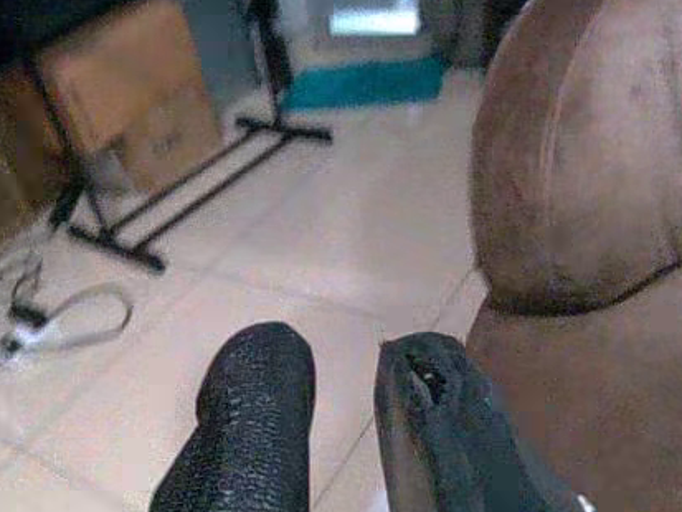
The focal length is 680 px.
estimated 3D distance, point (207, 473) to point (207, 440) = 0.5 centimetres
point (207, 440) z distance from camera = 6.7 centimetres
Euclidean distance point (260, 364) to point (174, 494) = 2.0 centimetres
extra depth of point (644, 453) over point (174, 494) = 47.4 centimetres
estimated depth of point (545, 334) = 67.8 centimetres
